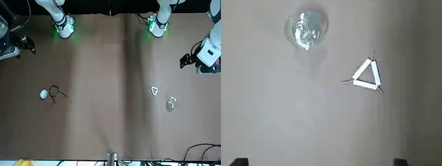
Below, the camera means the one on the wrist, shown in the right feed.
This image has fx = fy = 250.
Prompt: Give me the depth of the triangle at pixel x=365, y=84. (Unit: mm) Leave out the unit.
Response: 568

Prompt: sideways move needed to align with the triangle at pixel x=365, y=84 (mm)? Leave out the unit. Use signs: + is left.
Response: -71

